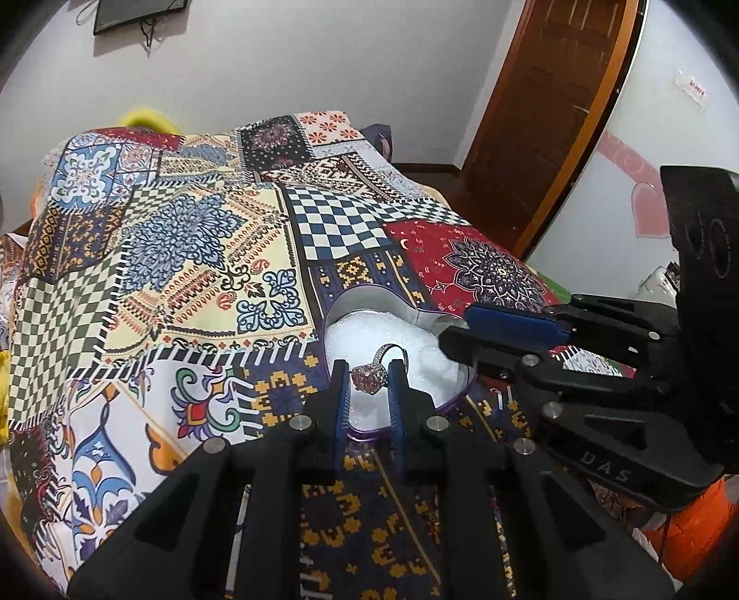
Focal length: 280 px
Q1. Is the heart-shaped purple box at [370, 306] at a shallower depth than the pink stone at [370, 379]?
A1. Nope.

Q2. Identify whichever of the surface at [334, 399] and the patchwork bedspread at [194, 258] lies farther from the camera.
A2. The farther one is the patchwork bedspread at [194, 258].

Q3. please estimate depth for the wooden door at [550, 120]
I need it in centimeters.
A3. Somewhere near 114.1 centimeters.

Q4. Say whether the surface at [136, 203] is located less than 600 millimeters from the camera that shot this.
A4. Yep.

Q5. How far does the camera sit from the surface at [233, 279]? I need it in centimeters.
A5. I'd say 20.3 centimeters.

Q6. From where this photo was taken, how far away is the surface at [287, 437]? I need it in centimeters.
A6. The depth is 7.1 centimeters.

